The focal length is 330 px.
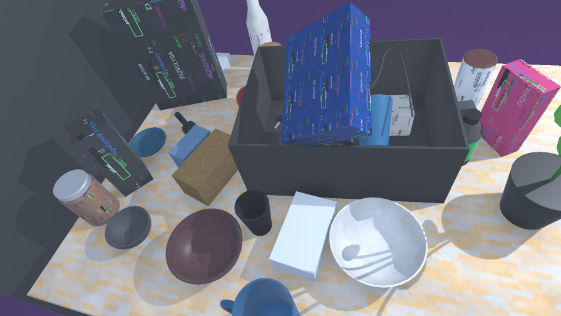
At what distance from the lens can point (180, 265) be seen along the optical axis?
62.0 cm

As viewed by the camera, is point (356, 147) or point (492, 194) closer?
point (356, 147)

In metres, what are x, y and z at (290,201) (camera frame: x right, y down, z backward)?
(0.022, 0.093, -0.697)

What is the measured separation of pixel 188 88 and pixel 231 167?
29.6 centimetres

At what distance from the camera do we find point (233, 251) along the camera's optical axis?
63.6 cm

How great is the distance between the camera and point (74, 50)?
79.2cm

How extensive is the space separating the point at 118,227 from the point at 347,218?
485 millimetres

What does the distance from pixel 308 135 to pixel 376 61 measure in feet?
1.067

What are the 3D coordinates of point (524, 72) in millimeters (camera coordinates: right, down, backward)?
(436, -153, -582)

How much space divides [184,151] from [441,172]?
20.66 inches

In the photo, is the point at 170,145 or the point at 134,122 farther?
the point at 134,122

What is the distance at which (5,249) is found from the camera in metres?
0.693

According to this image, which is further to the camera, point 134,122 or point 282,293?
point 134,122

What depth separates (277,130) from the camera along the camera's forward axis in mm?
825

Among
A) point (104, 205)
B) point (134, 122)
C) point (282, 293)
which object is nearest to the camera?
point (282, 293)

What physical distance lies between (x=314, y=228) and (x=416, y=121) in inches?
14.94

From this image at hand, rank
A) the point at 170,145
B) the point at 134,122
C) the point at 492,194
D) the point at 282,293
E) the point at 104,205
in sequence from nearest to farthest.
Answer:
the point at 282,293 < the point at 492,194 < the point at 104,205 < the point at 170,145 < the point at 134,122

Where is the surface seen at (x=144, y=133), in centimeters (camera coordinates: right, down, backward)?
(-36.4, -6.6, -87.3)

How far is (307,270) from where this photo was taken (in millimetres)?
556

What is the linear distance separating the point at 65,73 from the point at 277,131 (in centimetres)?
52.5

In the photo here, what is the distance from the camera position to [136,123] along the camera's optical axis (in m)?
1.026

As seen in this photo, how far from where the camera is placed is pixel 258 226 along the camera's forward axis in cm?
61.3

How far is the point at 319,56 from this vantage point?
22.16 inches
